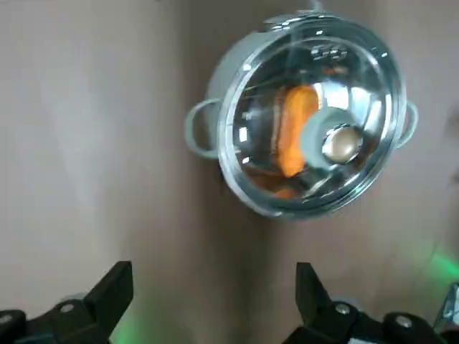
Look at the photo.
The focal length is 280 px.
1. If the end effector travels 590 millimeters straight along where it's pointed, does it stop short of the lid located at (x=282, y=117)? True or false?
false
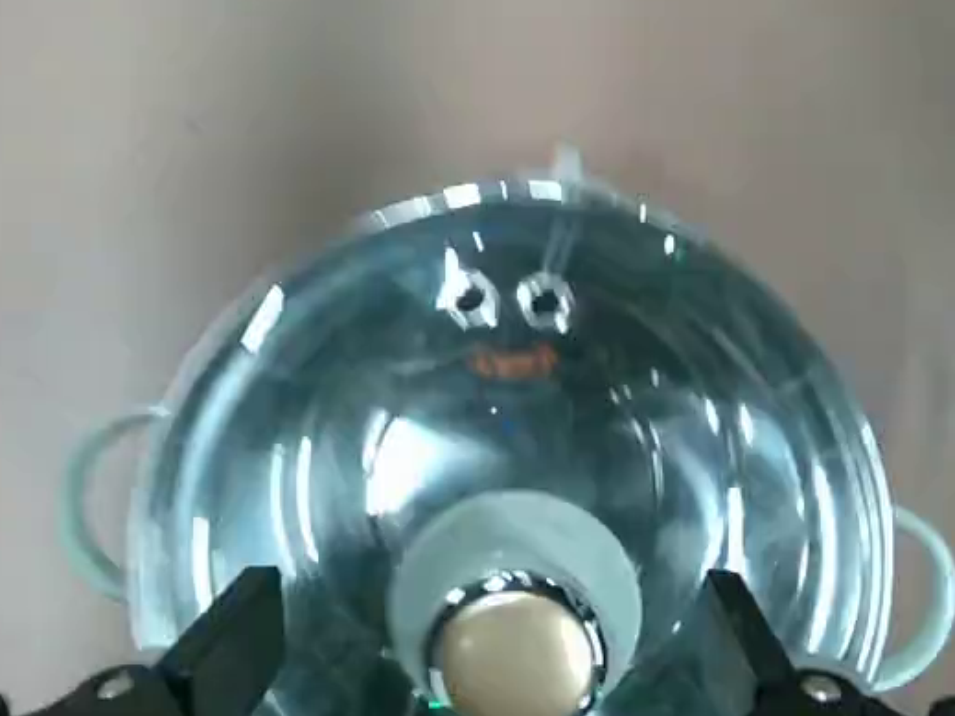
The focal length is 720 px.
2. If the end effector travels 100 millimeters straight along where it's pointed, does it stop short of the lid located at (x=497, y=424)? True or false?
false
